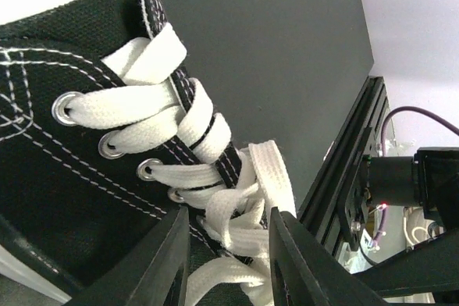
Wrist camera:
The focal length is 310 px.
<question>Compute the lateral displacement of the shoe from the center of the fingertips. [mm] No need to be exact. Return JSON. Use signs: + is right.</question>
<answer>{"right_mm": -37}</answer>
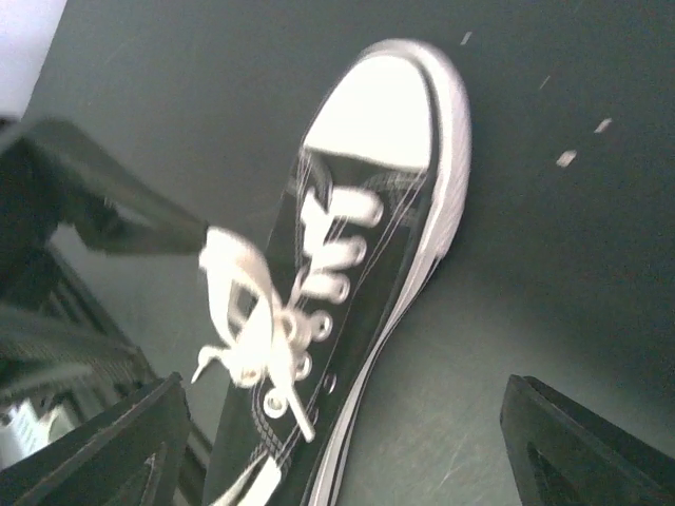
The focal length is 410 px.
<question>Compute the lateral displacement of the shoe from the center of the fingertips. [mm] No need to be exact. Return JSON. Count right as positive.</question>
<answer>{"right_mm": -15}</answer>
